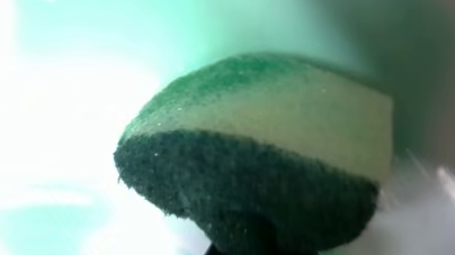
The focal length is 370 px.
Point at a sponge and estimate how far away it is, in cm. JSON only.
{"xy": [253, 151], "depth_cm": 6.7}
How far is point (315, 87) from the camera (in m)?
0.079
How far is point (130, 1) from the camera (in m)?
0.072
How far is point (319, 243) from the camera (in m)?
0.071
